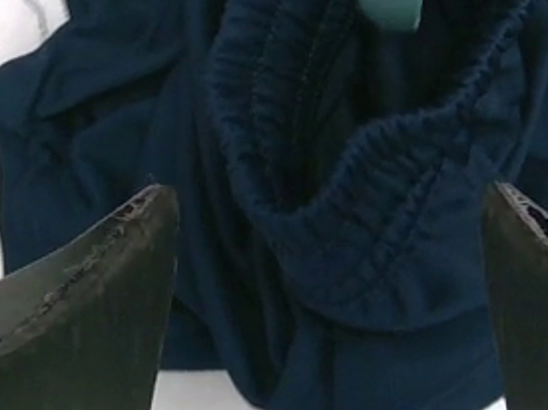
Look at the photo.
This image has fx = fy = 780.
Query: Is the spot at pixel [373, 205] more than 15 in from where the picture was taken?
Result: No
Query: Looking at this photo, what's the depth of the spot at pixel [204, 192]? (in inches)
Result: 9.4 in
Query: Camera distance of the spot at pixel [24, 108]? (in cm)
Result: 26.2 cm
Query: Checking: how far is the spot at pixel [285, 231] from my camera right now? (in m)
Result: 0.172 m
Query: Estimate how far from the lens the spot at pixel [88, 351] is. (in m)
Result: 0.102 m
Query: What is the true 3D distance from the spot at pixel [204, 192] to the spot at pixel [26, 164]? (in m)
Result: 0.068 m
